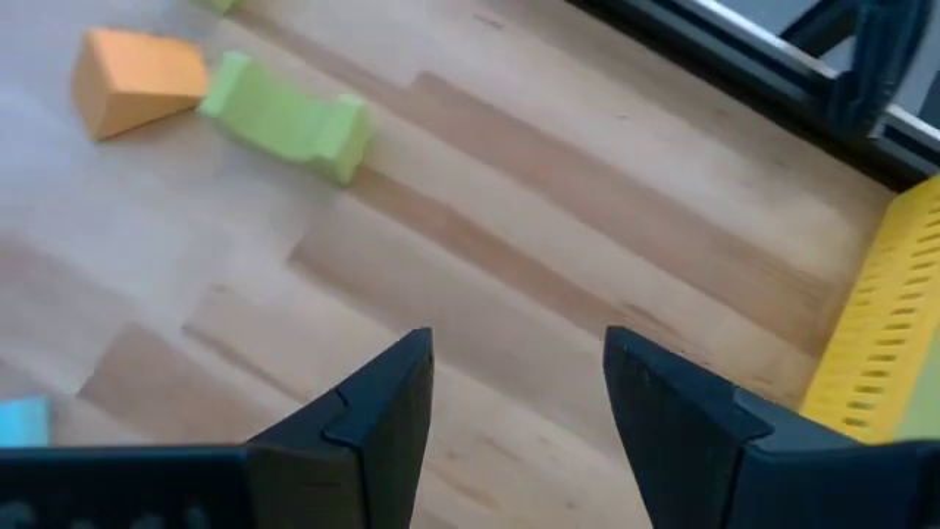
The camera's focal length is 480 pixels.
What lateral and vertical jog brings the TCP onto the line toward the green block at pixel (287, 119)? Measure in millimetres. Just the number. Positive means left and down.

97, -43

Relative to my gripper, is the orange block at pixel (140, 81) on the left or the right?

left

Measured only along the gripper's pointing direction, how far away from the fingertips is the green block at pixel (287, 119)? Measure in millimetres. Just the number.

125

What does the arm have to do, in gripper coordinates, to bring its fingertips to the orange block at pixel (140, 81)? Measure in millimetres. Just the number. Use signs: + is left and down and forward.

153, -59, 115

